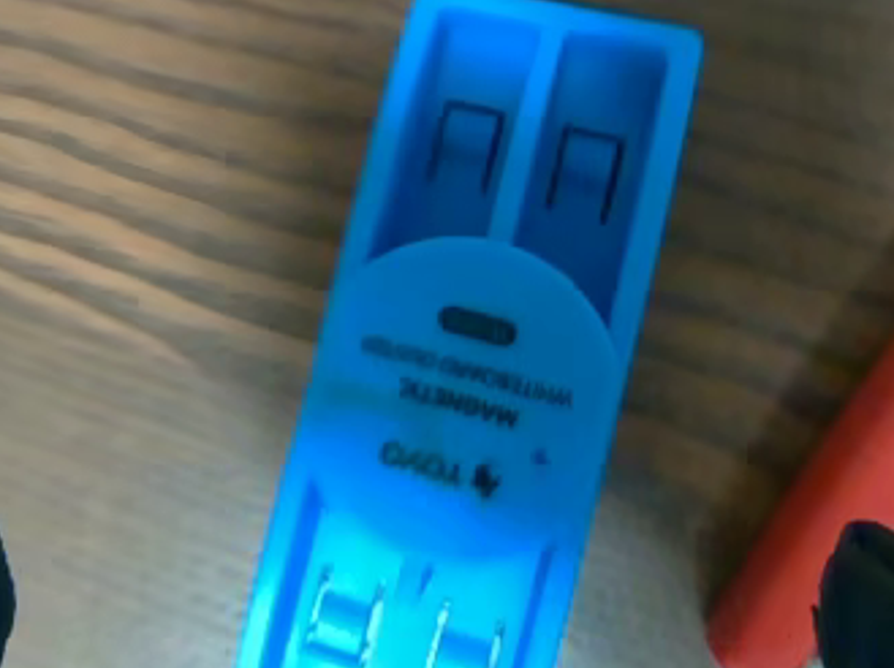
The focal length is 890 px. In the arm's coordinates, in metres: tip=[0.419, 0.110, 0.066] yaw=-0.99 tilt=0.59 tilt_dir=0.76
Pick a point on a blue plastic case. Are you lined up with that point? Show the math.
Blue plastic case: at (463, 403)
Going straight down, the gripper lands at: (437, 505)
Error right in the image ≈ 0.004 m
Error up in the image ≈ 0.017 m
Image right, in the arm's axes = (cos(yaw), sin(yaw)) = (cos(-0.99), sin(-0.99)) = (0.549, -0.836)
Image up, in the arm's axes = (-sin(yaw), cos(yaw)) = (0.836, 0.549)
Move = error right * image right + error up * image up = 0.004 * (0.549, -0.836) + 0.017 * (0.836, 0.549) = (0.016, 0.006) m
Goal = tip + move = (0.419, 0.110) + (0.016, 0.006) = (0.435, 0.116) m
Length of the move = sqrt(0.016^2 + 0.006^2) = 0.017 m
Lined up (within 0.02 m)? 0.017 < 0.02, so yes
